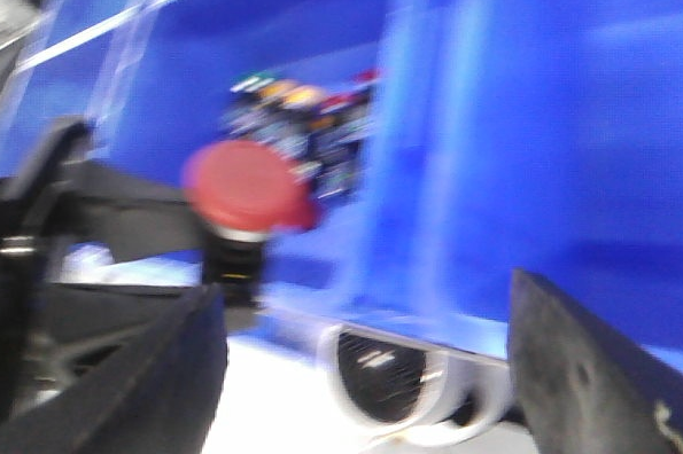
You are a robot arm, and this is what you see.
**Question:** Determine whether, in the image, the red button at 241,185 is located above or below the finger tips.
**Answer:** Above.

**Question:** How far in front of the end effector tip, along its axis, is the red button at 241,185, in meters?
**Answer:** 0.070 m.

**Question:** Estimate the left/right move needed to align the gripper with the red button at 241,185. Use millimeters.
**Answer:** 40 mm left.

